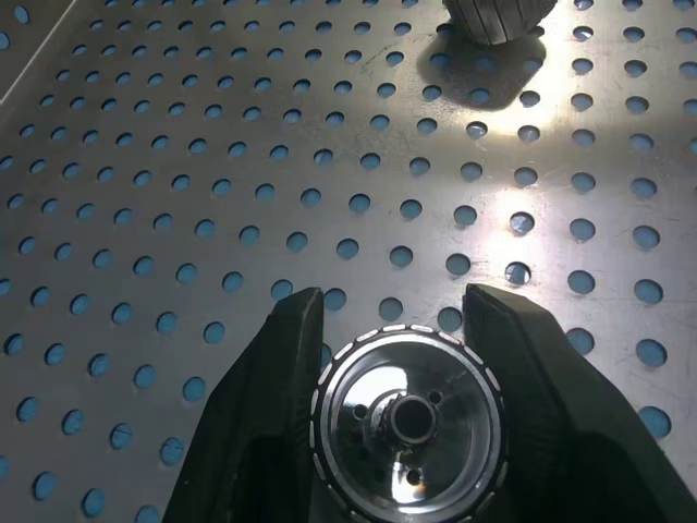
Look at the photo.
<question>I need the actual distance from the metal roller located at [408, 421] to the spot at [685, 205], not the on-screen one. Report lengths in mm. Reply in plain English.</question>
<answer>The distance separating the metal roller located at [408, 421] and the spot at [685, 205] is roughly 104 millimeters.</answer>
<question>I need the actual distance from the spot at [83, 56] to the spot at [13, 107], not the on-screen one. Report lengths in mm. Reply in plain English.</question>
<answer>The distance separating the spot at [83, 56] and the spot at [13, 107] is roughly 37 millimeters.</answer>
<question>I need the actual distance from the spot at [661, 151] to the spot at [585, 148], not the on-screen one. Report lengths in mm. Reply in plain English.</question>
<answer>The distance separating the spot at [661, 151] and the spot at [585, 148] is roughly 22 millimeters.</answer>
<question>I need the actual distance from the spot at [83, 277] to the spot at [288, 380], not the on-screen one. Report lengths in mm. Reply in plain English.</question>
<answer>The distance separating the spot at [83, 277] and the spot at [288, 380] is roughly 107 millimeters.</answer>
